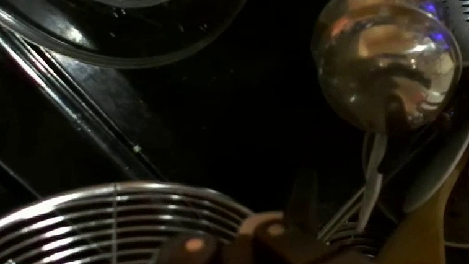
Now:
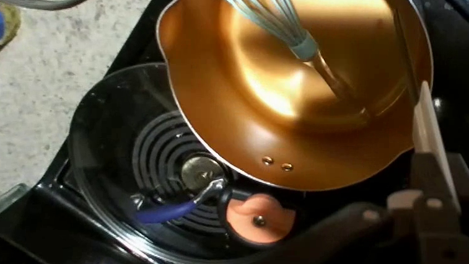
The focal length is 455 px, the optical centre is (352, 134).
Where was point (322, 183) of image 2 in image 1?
out of view
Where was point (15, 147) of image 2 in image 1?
out of view
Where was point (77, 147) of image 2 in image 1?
out of view
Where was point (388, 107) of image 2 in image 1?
out of view
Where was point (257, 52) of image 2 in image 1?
out of view
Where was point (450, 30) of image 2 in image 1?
out of view
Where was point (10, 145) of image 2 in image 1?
out of view
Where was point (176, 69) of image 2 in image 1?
out of view
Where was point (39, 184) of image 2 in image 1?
out of view
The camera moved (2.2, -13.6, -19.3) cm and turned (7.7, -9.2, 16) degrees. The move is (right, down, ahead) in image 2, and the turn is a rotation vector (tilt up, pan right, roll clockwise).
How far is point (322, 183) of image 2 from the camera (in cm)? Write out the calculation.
Match in image 1: out of view, so can't triangulate
Depth ≈ 43.4 cm
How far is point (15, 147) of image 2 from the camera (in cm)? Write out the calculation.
Match in image 1: out of view, so can't triangulate
Depth ≈ 67.2 cm
